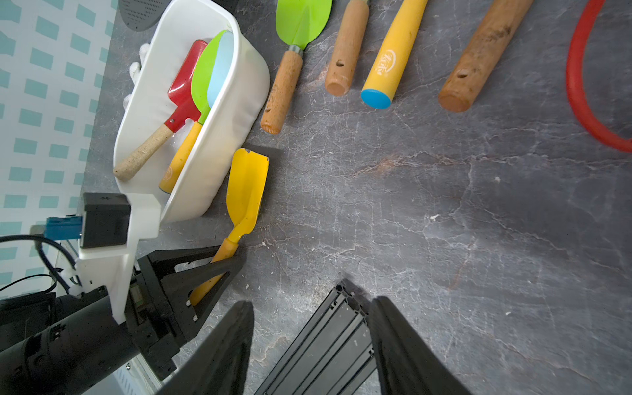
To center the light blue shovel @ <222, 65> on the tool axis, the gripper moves 11.0 centimeters to the left and 9.5 centimeters up.
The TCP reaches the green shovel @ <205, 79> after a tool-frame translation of 14.0 centimeters to the left, 8.0 centimeters up and 25.5 centimeters forward.
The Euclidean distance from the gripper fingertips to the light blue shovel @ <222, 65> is 28.1 centimeters.
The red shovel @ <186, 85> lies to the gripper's left.
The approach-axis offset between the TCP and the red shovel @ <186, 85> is 27.2 centimeters.
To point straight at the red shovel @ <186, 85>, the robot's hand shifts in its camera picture up.
